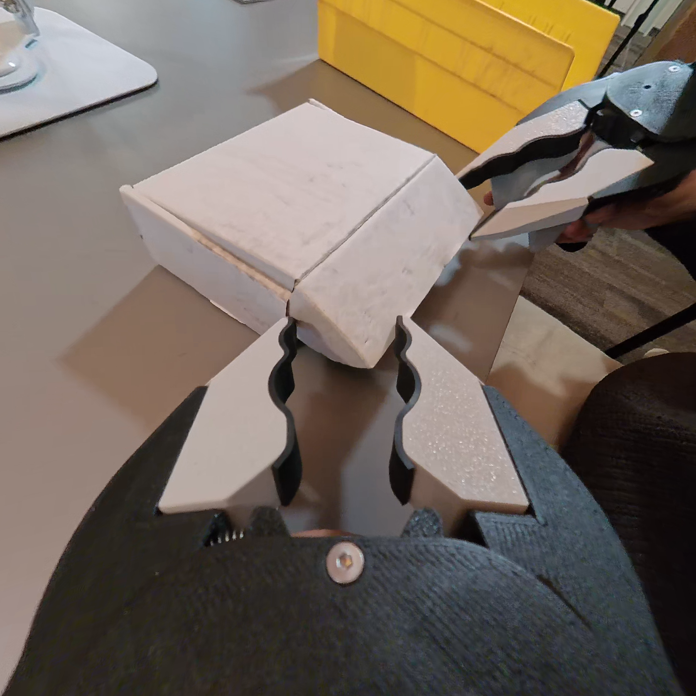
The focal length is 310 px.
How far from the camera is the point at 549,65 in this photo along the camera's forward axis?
0.267 m

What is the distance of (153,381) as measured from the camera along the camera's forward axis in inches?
6.49

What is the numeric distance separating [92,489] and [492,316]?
25.8 centimetres

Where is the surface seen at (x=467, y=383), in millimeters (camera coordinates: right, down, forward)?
(36, 11, 94)

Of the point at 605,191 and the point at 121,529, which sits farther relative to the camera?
the point at 605,191

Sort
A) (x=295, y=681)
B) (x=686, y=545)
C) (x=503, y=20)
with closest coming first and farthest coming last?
(x=295, y=681)
(x=686, y=545)
(x=503, y=20)

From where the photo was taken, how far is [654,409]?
0.207 metres

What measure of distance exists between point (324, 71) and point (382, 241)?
0.358 m

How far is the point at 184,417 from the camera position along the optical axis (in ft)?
0.268

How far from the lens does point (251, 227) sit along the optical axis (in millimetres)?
144

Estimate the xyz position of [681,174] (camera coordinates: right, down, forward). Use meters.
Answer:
(0.187, -0.098, 0.174)

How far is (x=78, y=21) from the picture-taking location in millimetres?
321

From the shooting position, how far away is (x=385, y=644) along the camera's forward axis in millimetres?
41

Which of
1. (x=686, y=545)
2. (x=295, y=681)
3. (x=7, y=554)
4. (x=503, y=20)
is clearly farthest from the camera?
(x=503, y=20)

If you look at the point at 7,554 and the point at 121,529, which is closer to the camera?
the point at 121,529

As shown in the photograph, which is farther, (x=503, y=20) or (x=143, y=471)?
(x=503, y=20)

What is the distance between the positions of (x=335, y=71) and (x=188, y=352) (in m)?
0.404

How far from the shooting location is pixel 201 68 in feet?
1.065

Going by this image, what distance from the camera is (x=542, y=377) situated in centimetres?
30.6

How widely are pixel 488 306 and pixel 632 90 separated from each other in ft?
0.504

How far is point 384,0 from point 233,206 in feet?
1.073

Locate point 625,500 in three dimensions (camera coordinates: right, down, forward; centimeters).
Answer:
(15.9, 8.7, 17.6)

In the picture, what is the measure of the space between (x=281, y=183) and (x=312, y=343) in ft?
0.279
